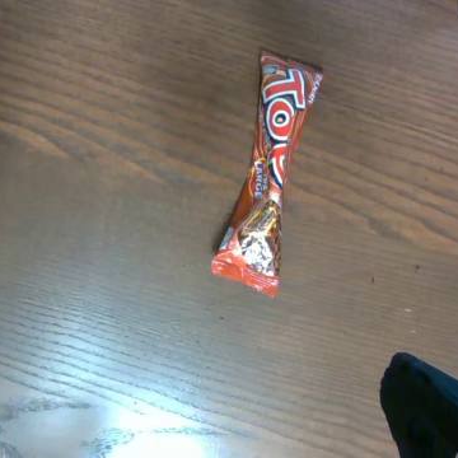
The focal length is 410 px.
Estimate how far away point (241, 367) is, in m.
0.328
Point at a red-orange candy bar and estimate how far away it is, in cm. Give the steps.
Location: (247, 258)
Opposite edges: (243, 282), (296, 61)
Span in the image = √((296 − 243)² + (282 − 61)²) = 227 px
Real span ≈ 17.2 cm
Distance = focal length × real span ÷ span in the image = 410 × 17.2 ÷ 227 = 31.1 cm
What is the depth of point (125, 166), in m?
0.322
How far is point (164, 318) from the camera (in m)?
0.325
